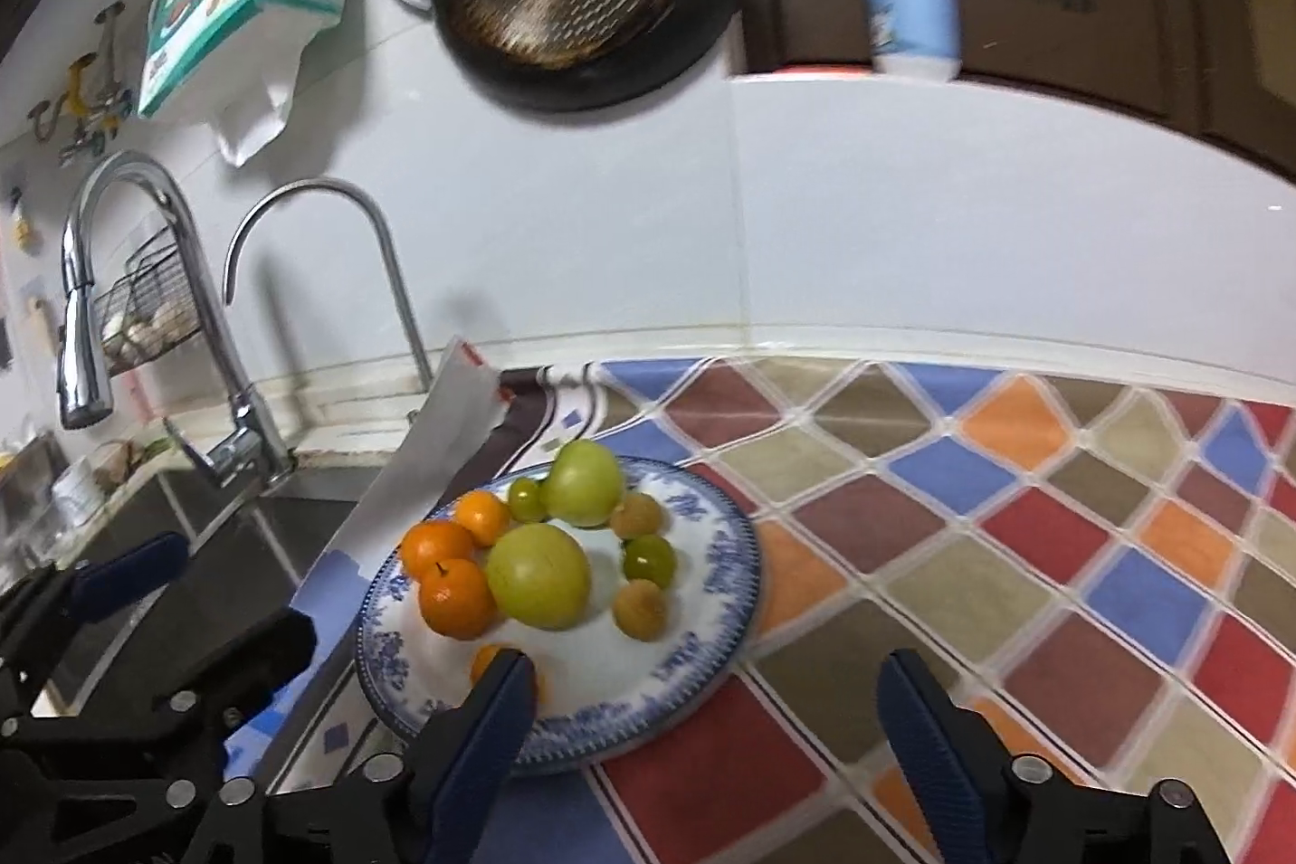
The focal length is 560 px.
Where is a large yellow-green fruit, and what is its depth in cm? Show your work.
Location: (540, 579)
Endpoints: (525, 623), (552, 525)
Size in the image = √((552 - 525)² + (623 - 525)²) = 102 px
True size ≈ 4.8 cm
Depth = focal length · true size / size in the image = 560 · 4.8 / 102 = 26.4 cm
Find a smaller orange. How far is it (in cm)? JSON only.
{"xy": [454, 599], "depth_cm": 24.1}
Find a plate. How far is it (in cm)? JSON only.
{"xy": [615, 689], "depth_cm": 22.2}
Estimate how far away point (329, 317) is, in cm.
45.3
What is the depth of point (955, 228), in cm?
32.3
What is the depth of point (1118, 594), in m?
0.235
